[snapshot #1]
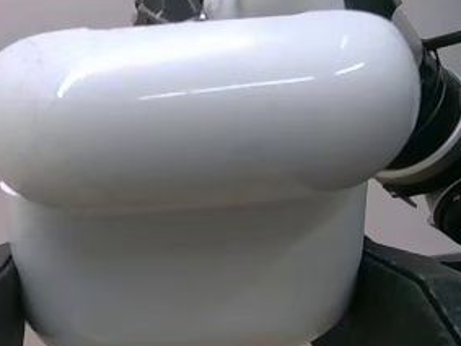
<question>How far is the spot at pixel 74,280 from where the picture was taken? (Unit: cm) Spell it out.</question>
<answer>Eight centimetres.</answer>
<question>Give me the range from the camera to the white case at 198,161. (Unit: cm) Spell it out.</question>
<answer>Seven centimetres.</answer>
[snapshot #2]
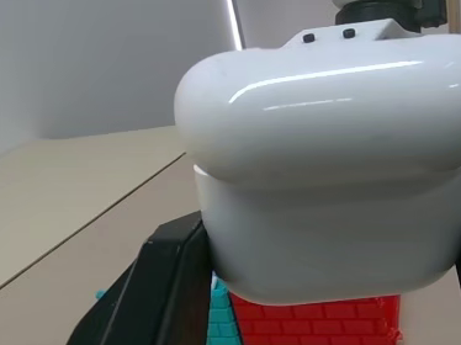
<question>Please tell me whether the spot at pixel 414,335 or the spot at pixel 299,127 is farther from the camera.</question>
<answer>The spot at pixel 414,335.</answer>
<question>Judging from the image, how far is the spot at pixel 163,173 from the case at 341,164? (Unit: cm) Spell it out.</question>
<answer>Forty-seven centimetres.</answer>
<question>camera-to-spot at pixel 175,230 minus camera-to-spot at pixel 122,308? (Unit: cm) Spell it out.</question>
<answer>Two centimetres.</answer>
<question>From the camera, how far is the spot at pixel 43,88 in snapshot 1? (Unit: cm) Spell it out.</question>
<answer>Seven centimetres.</answer>
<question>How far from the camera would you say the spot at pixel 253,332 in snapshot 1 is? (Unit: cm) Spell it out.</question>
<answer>Nine centimetres.</answer>
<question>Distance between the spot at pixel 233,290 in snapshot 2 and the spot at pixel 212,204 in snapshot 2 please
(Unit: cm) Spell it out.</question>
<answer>Two centimetres.</answer>
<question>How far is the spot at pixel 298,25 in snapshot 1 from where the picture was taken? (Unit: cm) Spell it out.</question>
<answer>Eight centimetres.</answer>
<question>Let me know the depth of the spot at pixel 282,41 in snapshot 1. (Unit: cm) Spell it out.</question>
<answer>Seven centimetres.</answer>
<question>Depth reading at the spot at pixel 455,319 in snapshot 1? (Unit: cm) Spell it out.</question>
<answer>Seven centimetres.</answer>
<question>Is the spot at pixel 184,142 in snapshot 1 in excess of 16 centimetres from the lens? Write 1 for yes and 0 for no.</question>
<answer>0</answer>
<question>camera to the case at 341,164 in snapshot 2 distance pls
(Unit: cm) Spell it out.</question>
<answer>Seven centimetres.</answer>
